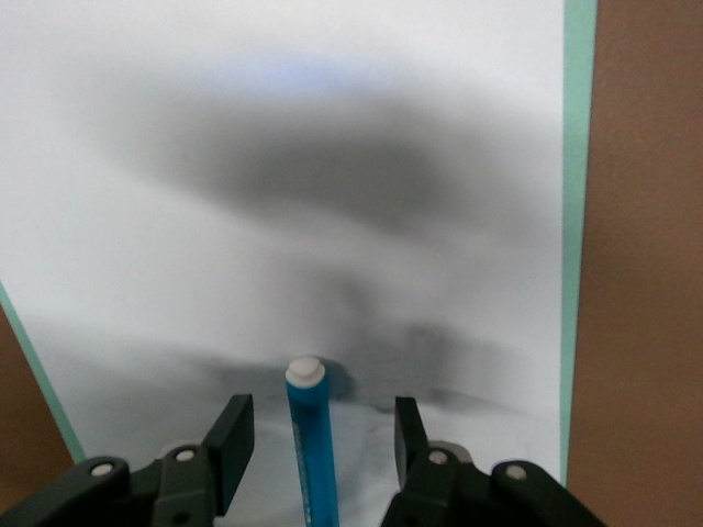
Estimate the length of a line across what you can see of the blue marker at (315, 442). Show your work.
Actual span: about 1.4 cm
Edge pixels: (296, 445), (331, 440)
Span in pixels = sqrt((331 - 296)^2 + (445 - 440)^2) = 35 px
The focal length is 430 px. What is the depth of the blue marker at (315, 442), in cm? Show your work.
Depth = focal length * actual span / span in pixels = 430 * 1.4 / 35 = 17.2 cm
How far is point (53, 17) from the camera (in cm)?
13.1
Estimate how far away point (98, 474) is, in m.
0.104
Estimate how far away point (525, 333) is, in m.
0.162
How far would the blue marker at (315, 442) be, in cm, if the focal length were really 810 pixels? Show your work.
Depth = focal length * actual span / span in pixels = 810 * 1.4 / 35 = 32.4 cm
